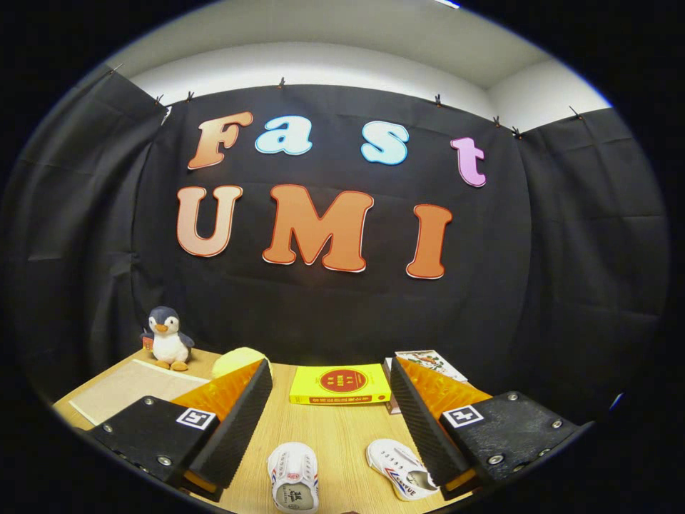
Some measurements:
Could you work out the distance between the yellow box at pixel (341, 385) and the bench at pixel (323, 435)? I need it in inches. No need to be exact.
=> Approximately 7 in.
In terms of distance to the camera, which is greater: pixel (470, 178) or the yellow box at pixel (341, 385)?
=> Looks like pixel (470, 178).
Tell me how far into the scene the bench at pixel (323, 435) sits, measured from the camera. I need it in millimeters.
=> The bench at pixel (323, 435) sits about 359 mm away.
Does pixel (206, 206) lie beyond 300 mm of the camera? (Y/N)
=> Y
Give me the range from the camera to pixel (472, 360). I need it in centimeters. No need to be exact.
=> Approximately 83 cm.
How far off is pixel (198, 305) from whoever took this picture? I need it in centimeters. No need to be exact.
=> 78 cm or so.
